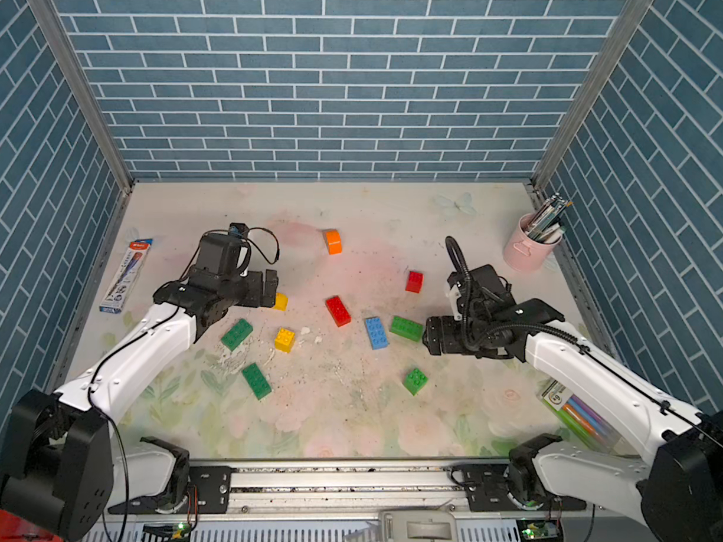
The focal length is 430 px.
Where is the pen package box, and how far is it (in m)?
(132, 260), 1.046 m
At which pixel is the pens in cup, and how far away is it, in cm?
(546, 225), 98.2 cm
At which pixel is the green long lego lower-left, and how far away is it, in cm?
(253, 374), 87.2 cm
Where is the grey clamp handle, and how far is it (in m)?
(413, 529), 0.695 m
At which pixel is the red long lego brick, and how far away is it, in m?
(340, 315), 0.962 m
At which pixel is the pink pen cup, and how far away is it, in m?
(522, 252), 1.001 m
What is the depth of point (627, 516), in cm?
50.9
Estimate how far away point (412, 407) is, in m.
0.85
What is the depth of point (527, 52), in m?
0.98
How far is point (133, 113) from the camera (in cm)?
110.1
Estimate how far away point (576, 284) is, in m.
1.07
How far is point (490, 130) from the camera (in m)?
1.15
